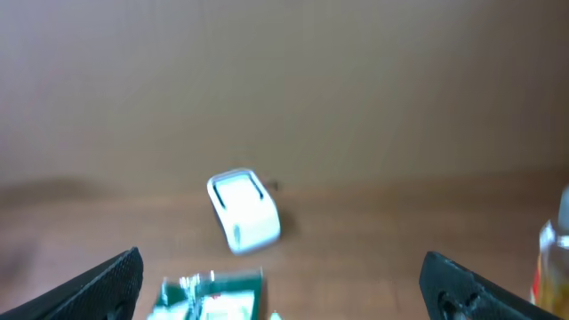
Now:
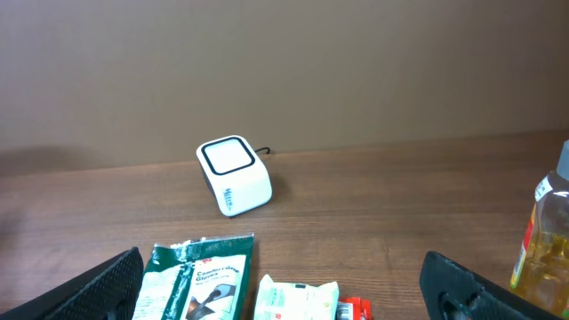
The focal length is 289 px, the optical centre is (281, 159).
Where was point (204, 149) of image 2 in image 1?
[215, 184]
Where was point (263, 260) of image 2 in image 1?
[272, 300]
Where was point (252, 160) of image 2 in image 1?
[261, 196]
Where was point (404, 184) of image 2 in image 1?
[411, 223]
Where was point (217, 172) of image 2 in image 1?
[227, 208]
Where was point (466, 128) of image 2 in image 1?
[470, 167]
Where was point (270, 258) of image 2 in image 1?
[279, 298]
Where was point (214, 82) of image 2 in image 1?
[226, 120]
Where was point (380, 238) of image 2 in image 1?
[389, 279]
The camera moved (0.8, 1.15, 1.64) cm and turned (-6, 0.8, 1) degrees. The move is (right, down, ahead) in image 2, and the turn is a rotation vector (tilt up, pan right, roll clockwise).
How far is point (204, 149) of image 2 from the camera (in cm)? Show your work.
In image 1: (215, 184)
Lens distortion: small
With the camera's turn undone = (215, 184) rotated by (6, -0.8, -1) degrees = (211, 155)
Shift in x = 211 - 204 = 7 px, too small to triangulate
Estimated depth ~ 48.5 cm
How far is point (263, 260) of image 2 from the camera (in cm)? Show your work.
In image 1: (272, 300)
Lens distortion: small
With the camera's turn undone = (272, 300) rotated by (6, -0.8, -1) degrees = (271, 264)
Shift in x = 271 - 263 = 8 px, too small to triangulate
Estimated depth ~ 35.5 cm
